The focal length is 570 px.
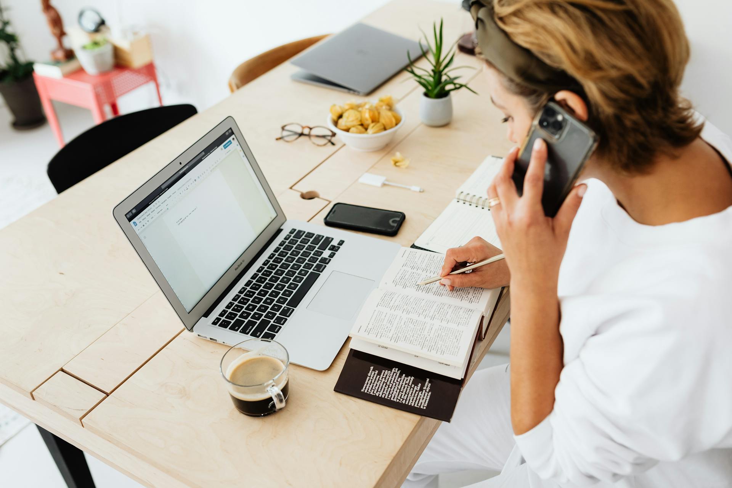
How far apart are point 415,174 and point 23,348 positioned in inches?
35.5

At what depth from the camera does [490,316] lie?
103 cm

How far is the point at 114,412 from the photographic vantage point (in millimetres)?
886

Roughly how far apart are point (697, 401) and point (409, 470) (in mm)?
426

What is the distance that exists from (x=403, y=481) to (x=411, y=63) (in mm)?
1330

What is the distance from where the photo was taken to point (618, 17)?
0.65m

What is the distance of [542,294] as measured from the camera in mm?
803

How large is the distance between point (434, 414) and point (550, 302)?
0.77 ft

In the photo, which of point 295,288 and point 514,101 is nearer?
point 514,101

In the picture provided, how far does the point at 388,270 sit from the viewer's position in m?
1.05

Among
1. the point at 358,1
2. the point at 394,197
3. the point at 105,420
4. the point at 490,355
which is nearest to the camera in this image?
the point at 105,420

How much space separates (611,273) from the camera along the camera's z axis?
0.76 meters

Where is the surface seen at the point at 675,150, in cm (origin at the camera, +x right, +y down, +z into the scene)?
(40, -12, 74)

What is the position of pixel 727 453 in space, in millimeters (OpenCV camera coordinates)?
(536, 311, 848)

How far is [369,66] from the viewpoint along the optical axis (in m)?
1.83

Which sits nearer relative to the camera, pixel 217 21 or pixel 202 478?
pixel 202 478

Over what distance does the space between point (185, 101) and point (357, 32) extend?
1814 millimetres

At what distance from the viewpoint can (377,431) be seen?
0.84 meters

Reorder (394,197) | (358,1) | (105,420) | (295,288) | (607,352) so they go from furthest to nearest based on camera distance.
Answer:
(358,1) > (394,197) > (295,288) > (105,420) > (607,352)

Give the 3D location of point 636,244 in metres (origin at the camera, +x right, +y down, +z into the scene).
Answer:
(0.36, 0.00, 0.75)

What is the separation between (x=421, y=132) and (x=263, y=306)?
0.76 meters

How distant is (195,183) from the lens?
3.38 feet

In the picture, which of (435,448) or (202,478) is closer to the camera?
(202,478)
